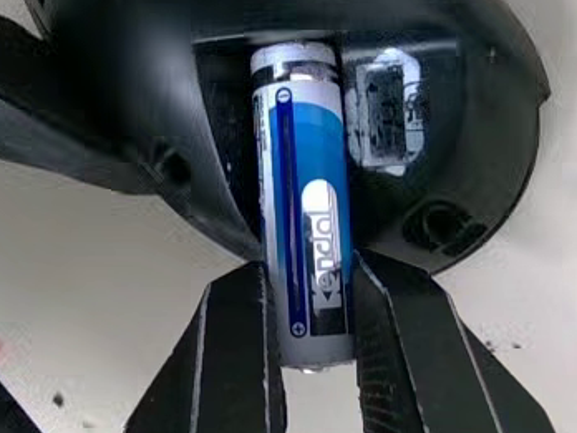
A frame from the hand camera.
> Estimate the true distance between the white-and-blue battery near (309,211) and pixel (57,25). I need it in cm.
About 5.9 centimeters
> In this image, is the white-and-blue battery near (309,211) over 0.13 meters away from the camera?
Nope
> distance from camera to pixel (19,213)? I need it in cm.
About 16.4 centimeters
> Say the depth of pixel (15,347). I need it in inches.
About 6.7 inches
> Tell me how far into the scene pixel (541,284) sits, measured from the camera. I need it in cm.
About 11.9 centimeters
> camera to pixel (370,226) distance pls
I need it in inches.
About 4.2 inches
